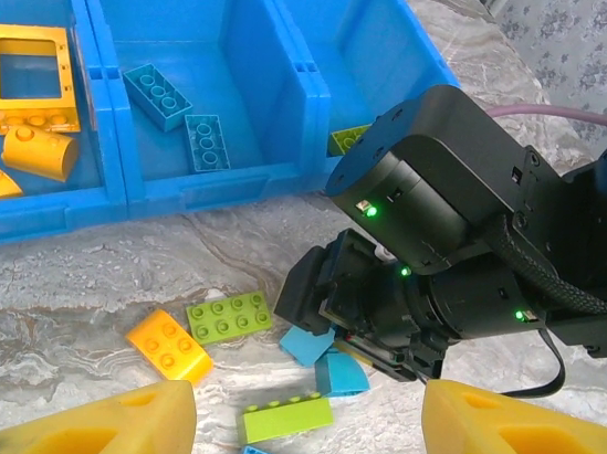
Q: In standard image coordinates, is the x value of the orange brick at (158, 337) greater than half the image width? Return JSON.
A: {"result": "no"}
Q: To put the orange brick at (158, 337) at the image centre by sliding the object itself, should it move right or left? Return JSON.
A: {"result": "right"}
